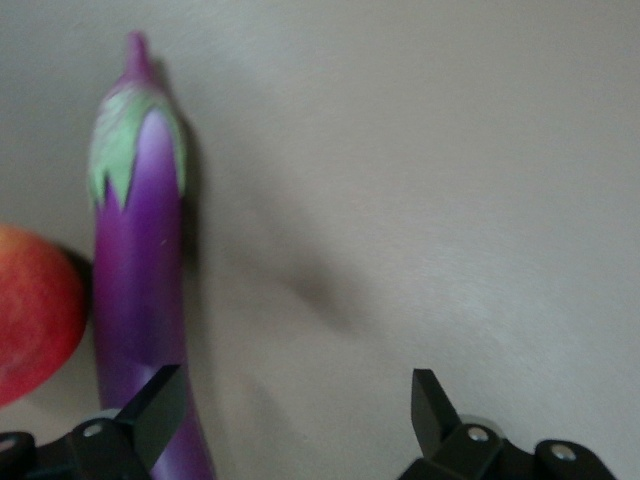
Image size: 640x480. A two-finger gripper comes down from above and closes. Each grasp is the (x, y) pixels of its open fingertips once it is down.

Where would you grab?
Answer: [[74, 186], [228, 200]]

